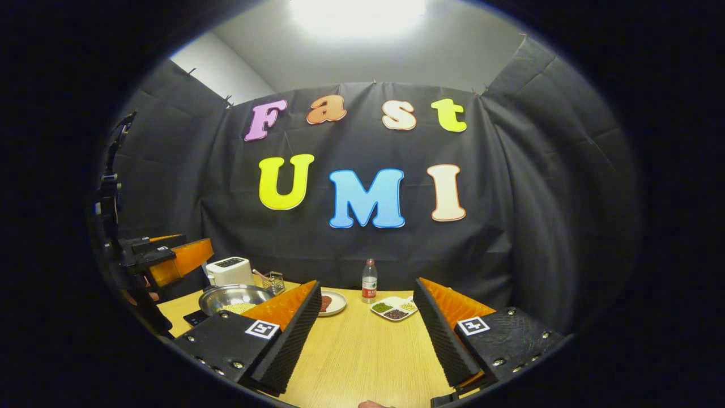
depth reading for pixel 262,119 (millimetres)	889
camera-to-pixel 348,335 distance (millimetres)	440
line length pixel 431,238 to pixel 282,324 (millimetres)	797
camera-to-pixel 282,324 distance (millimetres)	71
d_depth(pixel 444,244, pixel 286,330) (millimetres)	697
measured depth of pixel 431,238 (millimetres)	778
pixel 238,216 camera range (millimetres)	837
